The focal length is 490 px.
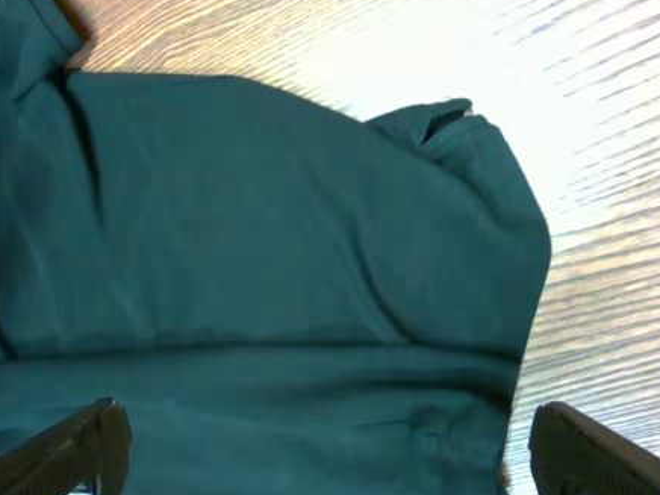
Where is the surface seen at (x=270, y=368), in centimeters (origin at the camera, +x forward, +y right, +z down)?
(33.8, -4.1, 8.3)

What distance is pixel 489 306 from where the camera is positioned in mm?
291

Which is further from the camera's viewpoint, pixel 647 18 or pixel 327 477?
pixel 327 477

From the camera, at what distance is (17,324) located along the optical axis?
1.344 feet

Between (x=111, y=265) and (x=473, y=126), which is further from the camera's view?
(x=111, y=265)

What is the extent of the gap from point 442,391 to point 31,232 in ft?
1.135

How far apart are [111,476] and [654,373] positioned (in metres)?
0.282

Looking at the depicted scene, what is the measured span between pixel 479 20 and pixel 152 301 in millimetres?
294

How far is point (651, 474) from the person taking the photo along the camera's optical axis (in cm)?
6.4

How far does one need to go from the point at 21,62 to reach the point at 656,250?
46.0 centimetres

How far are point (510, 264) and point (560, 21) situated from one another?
0.139 metres

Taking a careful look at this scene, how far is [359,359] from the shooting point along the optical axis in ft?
1.034

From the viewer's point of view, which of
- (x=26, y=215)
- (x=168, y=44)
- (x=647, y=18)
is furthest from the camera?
(x=26, y=215)

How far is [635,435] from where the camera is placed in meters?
0.271

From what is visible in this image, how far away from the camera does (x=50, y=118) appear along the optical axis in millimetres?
387

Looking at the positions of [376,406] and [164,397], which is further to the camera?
[164,397]

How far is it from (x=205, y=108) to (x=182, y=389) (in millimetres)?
206

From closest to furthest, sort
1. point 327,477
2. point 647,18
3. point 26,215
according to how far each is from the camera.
point 647,18 → point 327,477 → point 26,215

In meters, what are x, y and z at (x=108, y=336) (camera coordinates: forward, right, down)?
(0.382, -0.173, 0.070)

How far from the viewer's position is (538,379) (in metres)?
0.286

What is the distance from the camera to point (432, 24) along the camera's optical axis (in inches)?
11.69

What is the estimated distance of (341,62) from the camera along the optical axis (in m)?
0.316

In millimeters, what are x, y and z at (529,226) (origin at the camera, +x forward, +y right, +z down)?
(282, 115, -12)
